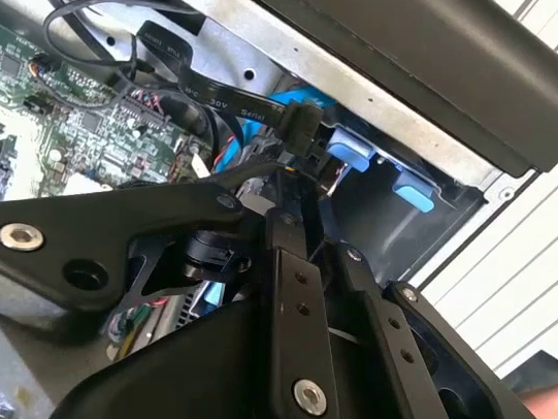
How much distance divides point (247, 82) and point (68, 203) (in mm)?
135

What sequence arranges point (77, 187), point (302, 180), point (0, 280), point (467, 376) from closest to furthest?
point (0, 280) → point (467, 376) → point (302, 180) → point (77, 187)

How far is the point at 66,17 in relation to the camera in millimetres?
267

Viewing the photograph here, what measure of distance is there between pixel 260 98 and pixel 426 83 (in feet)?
0.17

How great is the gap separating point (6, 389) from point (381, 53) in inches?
4.79

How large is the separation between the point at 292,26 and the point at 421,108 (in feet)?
0.16

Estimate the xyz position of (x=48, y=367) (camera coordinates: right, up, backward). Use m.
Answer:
(-0.036, -0.025, -0.063)

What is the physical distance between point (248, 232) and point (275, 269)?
23mm

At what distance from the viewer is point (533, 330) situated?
0.40 m

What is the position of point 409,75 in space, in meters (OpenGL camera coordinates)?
(0.041, 0.041, -0.127)

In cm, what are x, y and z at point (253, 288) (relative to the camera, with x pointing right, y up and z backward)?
(-0.6, -1.9, -9.9)

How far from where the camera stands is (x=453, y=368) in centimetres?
10.0

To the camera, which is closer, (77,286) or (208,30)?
(77,286)

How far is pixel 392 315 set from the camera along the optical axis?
0.320 ft

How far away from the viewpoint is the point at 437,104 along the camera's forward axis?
131 mm

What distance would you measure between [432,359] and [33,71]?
27.9 centimetres

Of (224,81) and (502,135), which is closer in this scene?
(502,135)

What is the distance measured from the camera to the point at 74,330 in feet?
0.22

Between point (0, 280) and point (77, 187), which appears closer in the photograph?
point (0, 280)

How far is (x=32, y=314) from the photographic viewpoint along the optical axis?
6.4cm

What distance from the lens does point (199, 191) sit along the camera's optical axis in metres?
0.11

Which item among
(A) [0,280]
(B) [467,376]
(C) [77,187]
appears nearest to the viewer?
(A) [0,280]

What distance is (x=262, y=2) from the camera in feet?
0.40
